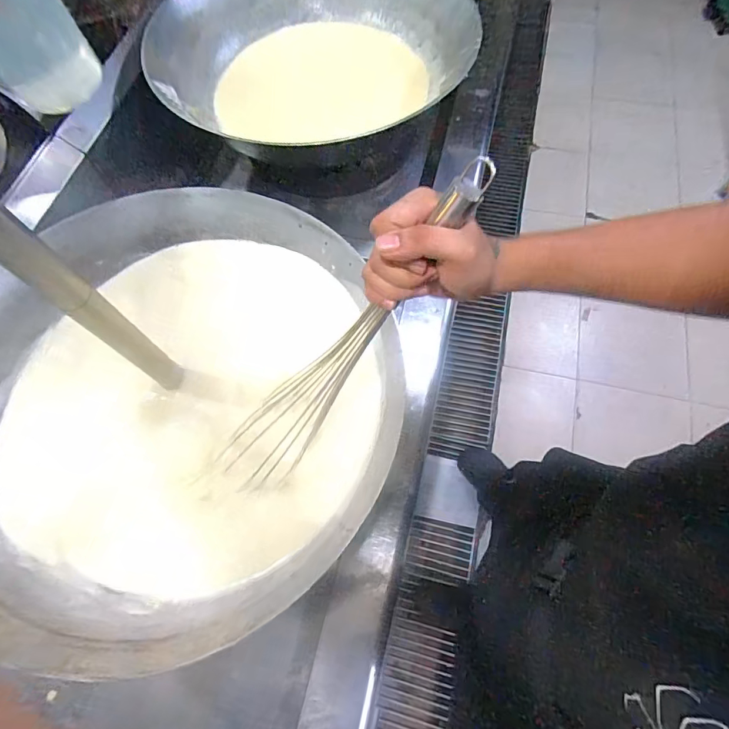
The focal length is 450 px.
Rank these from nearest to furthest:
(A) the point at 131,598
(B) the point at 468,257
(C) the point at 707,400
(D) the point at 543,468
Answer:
1. (B) the point at 468,257
2. (D) the point at 543,468
3. (A) the point at 131,598
4. (C) the point at 707,400

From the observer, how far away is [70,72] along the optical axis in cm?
69.8

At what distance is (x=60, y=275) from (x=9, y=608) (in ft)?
1.319

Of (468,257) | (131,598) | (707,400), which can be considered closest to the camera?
(468,257)

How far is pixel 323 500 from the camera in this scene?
59.6cm

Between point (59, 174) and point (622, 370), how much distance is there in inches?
67.59

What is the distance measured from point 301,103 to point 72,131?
628mm

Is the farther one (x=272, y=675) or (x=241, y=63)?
(x=241, y=63)

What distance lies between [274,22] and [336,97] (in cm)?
23.8

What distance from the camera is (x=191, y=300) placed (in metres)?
0.736

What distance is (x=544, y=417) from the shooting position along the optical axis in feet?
5.393

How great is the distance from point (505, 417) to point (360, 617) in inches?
44.29

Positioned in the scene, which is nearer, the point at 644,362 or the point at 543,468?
the point at 543,468

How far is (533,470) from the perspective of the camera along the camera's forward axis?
0.506 meters

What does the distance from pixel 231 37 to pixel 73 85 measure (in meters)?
0.530

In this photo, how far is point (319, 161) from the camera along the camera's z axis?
990 millimetres

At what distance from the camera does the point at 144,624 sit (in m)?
0.535

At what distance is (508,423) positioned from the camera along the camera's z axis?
1.659 m

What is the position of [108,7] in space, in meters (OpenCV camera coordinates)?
(-0.764, -1.066, 1.331)

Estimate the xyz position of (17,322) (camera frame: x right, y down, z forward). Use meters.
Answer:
(-0.553, -0.067, 0.712)

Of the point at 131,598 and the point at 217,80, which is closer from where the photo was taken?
the point at 131,598

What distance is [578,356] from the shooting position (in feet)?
5.236

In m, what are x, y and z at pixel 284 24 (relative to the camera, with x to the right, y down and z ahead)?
(-0.197, -0.839, 1.100)
